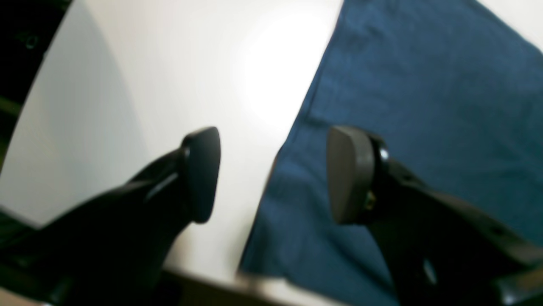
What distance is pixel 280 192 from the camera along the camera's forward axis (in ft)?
0.726

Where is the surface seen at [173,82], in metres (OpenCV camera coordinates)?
(-0.101, -0.072, 0.225)

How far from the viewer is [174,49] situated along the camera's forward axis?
0.229m

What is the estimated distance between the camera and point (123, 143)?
214mm

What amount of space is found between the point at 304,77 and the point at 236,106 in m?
0.077

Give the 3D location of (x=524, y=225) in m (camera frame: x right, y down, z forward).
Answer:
(0.266, 0.075, 0.241)

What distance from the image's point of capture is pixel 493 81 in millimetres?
260

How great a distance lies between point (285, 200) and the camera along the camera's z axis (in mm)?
221

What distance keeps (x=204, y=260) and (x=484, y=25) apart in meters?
0.403

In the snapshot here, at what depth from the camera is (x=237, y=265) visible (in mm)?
212

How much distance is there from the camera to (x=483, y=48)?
0.865 feet

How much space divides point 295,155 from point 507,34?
29.9 cm

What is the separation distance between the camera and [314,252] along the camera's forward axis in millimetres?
217

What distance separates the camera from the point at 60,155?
0.207 m

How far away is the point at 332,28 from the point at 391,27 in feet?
0.225

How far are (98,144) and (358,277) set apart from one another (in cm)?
27.4

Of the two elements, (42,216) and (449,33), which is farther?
(449,33)

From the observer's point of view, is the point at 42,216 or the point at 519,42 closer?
the point at 42,216

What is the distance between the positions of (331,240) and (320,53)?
19.0 centimetres

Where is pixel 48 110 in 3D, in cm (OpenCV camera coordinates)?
(-21.1, -4.2, 21.0)
